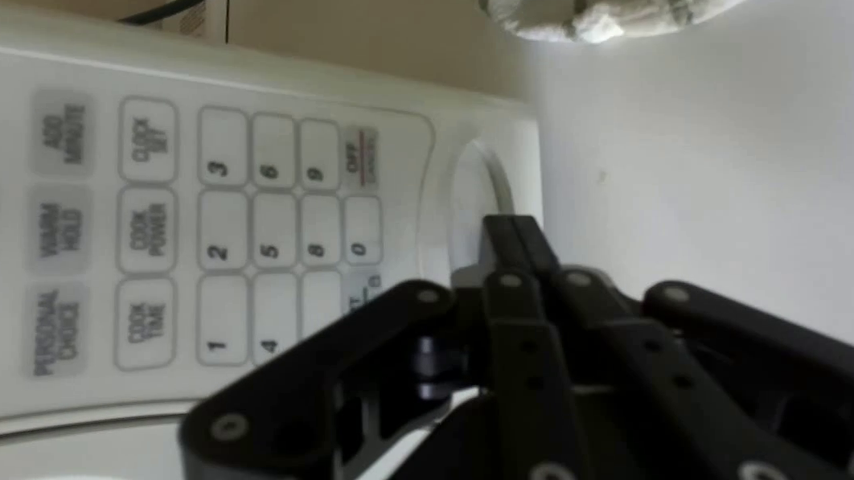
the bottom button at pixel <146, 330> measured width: 1.1cm
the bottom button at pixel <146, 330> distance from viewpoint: 12.2cm
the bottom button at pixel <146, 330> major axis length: 1.8cm
